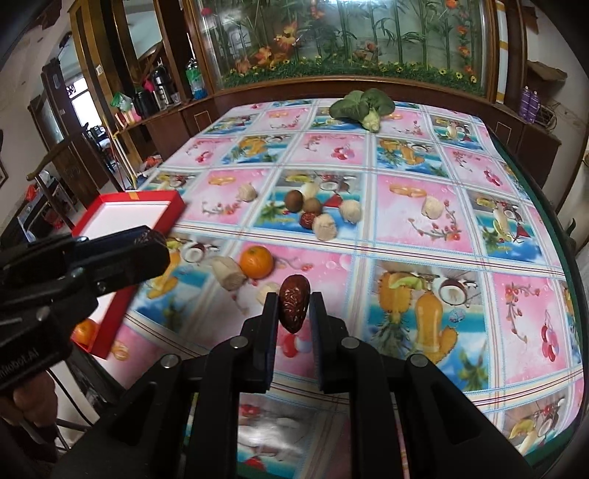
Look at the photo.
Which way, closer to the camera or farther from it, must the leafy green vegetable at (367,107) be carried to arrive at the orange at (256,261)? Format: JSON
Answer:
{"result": "closer"}
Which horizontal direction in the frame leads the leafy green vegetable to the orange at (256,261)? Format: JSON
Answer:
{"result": "left"}
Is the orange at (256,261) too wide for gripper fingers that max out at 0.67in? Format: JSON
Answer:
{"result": true}
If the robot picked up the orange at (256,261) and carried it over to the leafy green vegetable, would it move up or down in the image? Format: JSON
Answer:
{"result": "up"}
